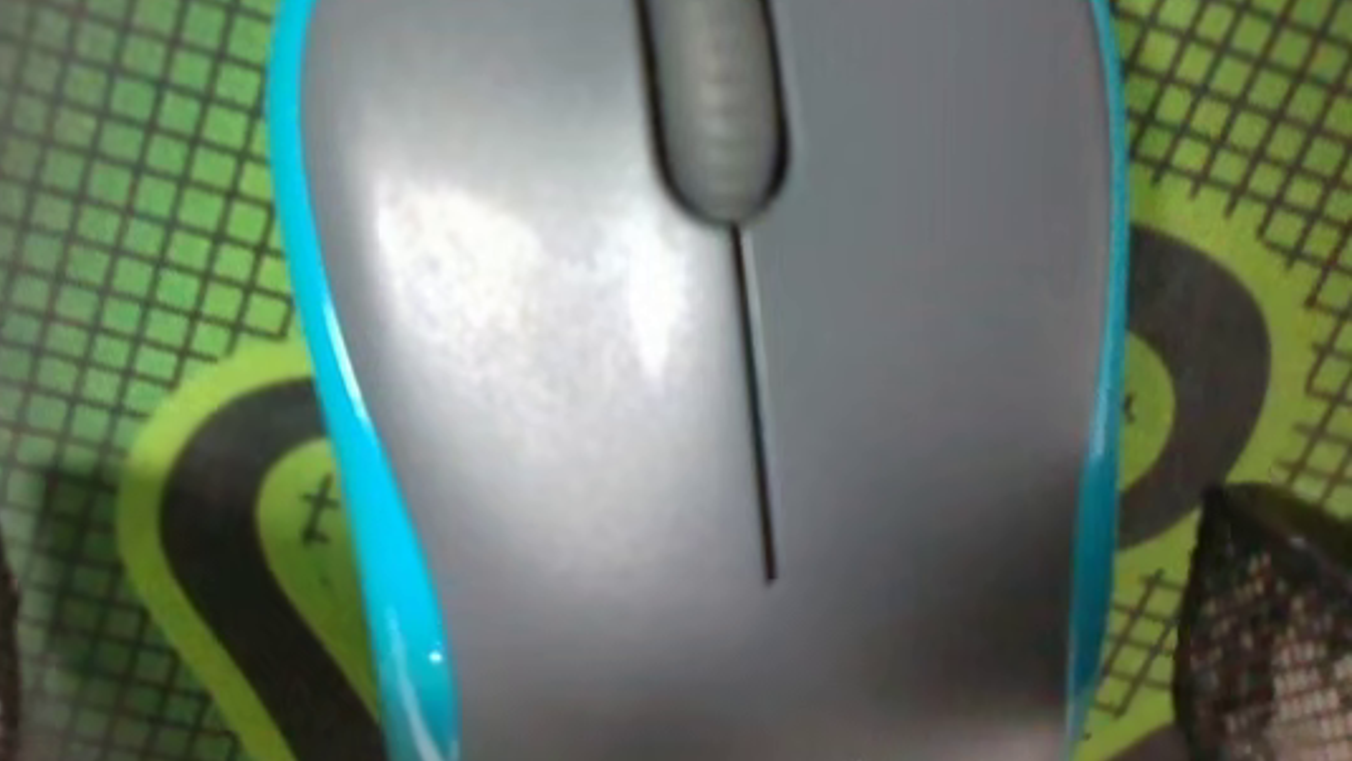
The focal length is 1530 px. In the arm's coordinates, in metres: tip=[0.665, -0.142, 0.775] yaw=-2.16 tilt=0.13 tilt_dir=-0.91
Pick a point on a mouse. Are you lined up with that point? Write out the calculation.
Mouse: pixel (708, 342)
Going straight down, the gripper lands at: (580, 599)
Gap right in the picture ≈ 0.006 m
Gap up in the picture ≈ 0.028 m
Picture right, in the arm's axes = (cos(yaw), sin(yaw)) = (cos(-2.16), sin(-2.16)) = (-0.556, -0.831)
Picture up, in the arm's axes = (-sin(yaw), cos(yaw)) = (0.831, -0.556)
Move = gap right · picture right + gap up · picture up = 0.006 · (-0.556, -0.831) + 0.028 · (0.831, -0.556) = (0.020, -0.021) m
Goal = tip + move = (0.665, -0.142) + (0.020, -0.021) = (0.685, -0.163) m
Distance to move = √(0.020² + (-0.021)²) = 0.029 m
Lined up (within 0.02 m)? 0.029 ≥ 0.02, so no
